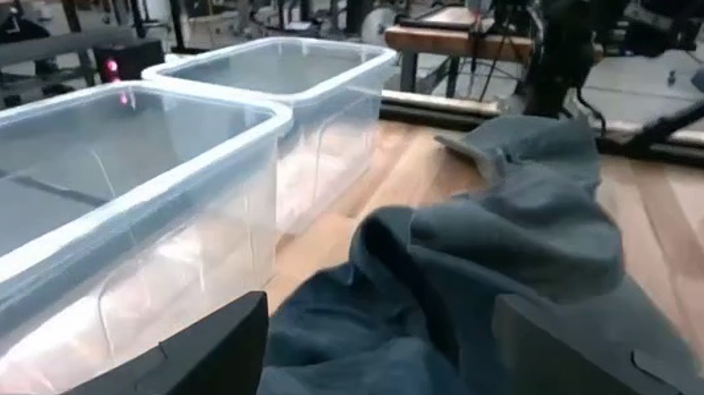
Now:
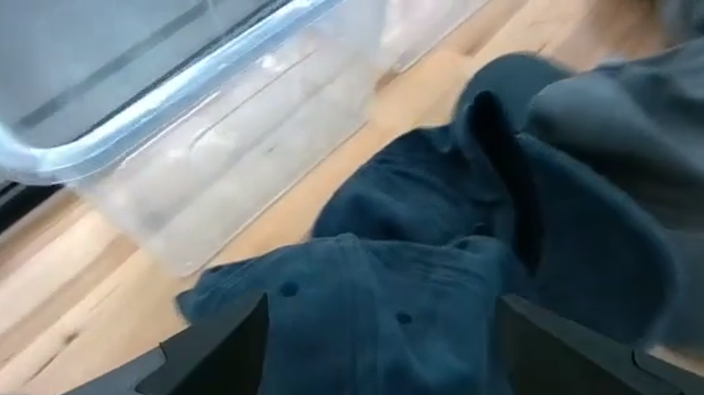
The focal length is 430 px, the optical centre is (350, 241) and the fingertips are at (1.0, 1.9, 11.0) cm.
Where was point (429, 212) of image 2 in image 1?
[347, 335]
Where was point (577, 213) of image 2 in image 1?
[476, 300]
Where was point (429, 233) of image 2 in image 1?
[351, 350]
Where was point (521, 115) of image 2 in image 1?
[405, 239]
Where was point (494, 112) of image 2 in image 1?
[383, 230]
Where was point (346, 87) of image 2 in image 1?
[248, 254]
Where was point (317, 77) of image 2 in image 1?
[218, 250]
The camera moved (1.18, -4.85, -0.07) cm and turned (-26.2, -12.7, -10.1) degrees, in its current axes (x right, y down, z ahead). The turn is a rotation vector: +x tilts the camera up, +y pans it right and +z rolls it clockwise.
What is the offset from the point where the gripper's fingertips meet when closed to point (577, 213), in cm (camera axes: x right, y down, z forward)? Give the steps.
In image 1: (476, 300)
Lens distortion: small
Corrected for the turn = (476, 300) rotated by (26.2, 12.7, 10.1) degrees = (600, 129)
Disparity in y = 129 − 213 = -84 px
Pixels from centre = 129 − 241 = -112 px
Depth = (focal length × move down − pixels from centre × move ahead) ÷ disparity = (430 × (-4.85) − (-112) × (-0.07)) ÷ (-84) = (-2085.5 − 7.84) ÷ (-84) = -2093.34 ÷ (-84) = 24.9 cm
Right of the camera ≈ 13.3 cm
Down from the camera ≈ -1.7 cm
Offset = (right, down, depth) − fingertips = (13.3, -1.7, 24.9) − (1.0, 1.9, 11.0) = (12.3, -3.6, 13.9) cm
Between the fingers? no
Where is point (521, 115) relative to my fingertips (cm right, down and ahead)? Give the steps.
In image 1: (405, 239)
Lens distortion: small
Corrected for the turn = (405, 239) rotated by (26.2, 12.7, 10.1) degrees = (539, 42)
Disparity in y = 42 − 115 = -73 px
Pixels from centre = 42 − 241 = -199 px
Depth = (focal length × move down − pixels from centre × move ahead) ÷ disparity = (430 × (-4.85) − (-199) × (-0.07)) ÷ (-73) = (-2085.5 − 13.93) ÷ (-73) = -2099.43 ÷ (-73) = 28.8 cm
Right of the camera = (x − centre x) × depth ÷ focal length = (521 − 350) × 28.8 ÷ 430 = 11.5 cm
Down from the camera = (y − centre y) × depth ÷ focal length = (115 − 241) × 28.8 ÷ 430 = -8.4 cm
Offset = (right, down, depth) − fingertips = (11.5, -8.4, 28.8) − (1.0, 1.9, 11.0) = (10.5, -10.3, 17.8) cm
Between the fingers? no
